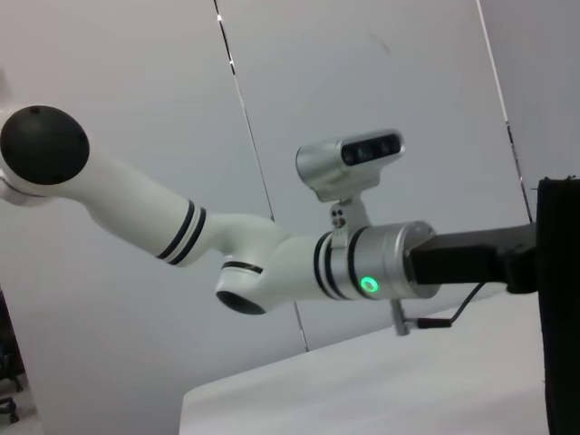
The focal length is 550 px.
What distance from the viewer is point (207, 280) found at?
874 mm

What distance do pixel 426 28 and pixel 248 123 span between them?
1.087 ft

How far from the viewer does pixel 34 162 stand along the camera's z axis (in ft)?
1.55

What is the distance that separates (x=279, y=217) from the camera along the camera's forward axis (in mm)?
880

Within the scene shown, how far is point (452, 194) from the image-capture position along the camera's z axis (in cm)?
91.5

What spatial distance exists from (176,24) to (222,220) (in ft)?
1.44

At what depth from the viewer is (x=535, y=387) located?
59.0cm

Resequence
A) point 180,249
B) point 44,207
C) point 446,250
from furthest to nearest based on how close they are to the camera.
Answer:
point 44,207 > point 180,249 > point 446,250

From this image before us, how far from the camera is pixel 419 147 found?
906 millimetres

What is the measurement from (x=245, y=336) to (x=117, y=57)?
1.573ft

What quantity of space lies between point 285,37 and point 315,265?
0.51m

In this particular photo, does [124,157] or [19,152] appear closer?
[19,152]

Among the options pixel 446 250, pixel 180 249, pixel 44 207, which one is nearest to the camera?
pixel 446 250

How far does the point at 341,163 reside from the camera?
458mm

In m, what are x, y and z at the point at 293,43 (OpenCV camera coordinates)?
(-0.005, -0.280, 0.879)

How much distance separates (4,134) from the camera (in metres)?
0.47

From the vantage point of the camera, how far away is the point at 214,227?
21.90 inches

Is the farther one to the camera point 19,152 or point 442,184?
point 442,184

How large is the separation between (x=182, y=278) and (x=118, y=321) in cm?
11.7

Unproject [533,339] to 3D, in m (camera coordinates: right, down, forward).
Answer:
(0.309, 0.158, 0.722)

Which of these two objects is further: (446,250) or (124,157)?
(124,157)

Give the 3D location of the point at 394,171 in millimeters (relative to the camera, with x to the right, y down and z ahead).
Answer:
(162, -77, 903)

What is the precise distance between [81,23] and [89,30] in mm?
16
